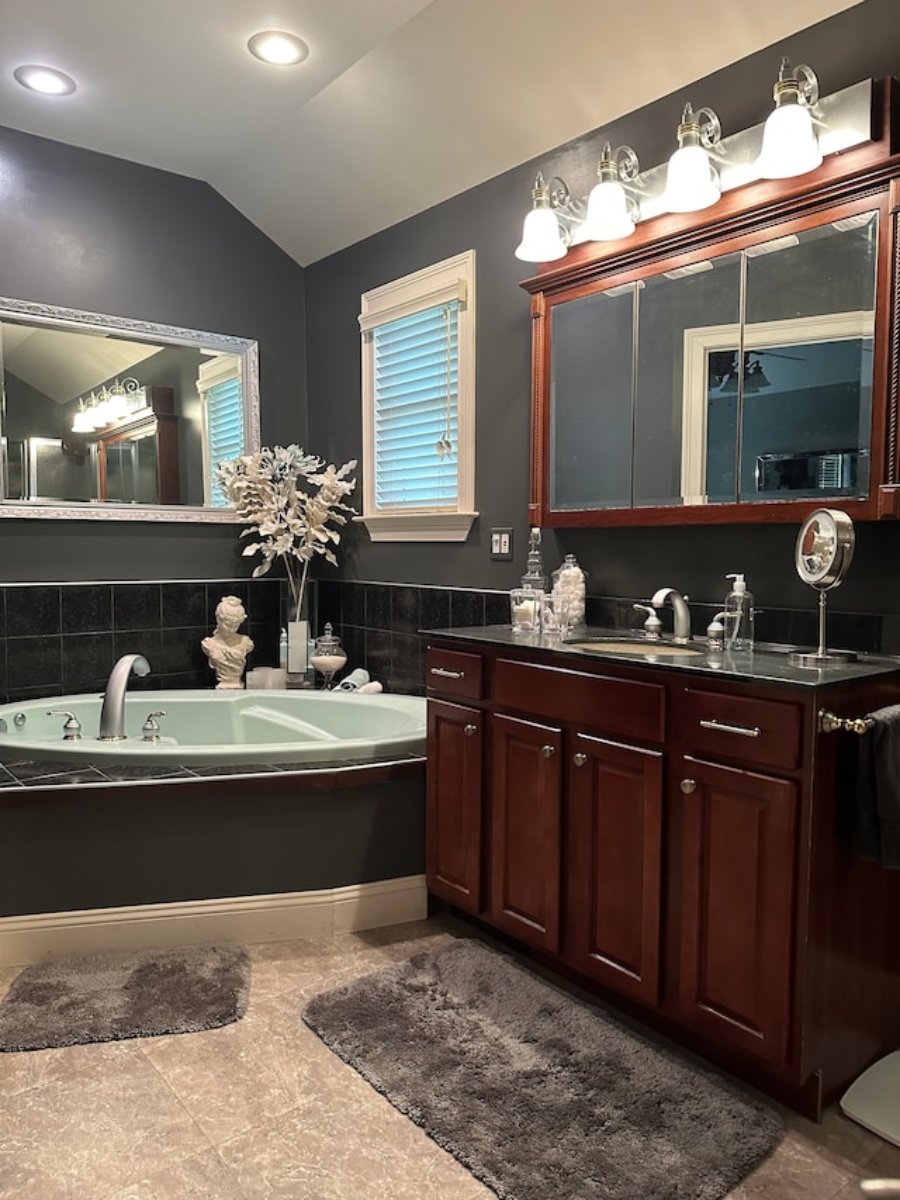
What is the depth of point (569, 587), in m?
2.881
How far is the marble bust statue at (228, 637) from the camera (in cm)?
390.0
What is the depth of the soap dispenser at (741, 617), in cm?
234.0
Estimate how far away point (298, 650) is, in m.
3.902
